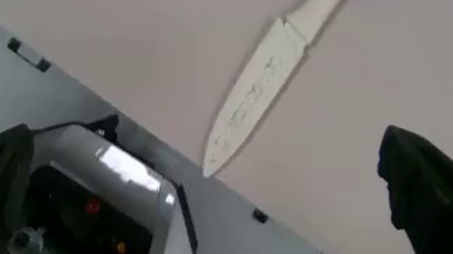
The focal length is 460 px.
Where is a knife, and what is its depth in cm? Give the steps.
Position in the image: (287, 40)
Edge pixels: (270, 27), (306, 51)
Span in the image = sqrt((306 - 270)^2 + (51 - 27)^2) = 43 px
Real span ≈ 2.7 cm
Depth = focal length * real span / span in the image = 460 * 2.7 / 43 = 28.9 cm
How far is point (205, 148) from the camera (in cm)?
28.9
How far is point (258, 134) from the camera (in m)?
0.282
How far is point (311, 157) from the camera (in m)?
0.279
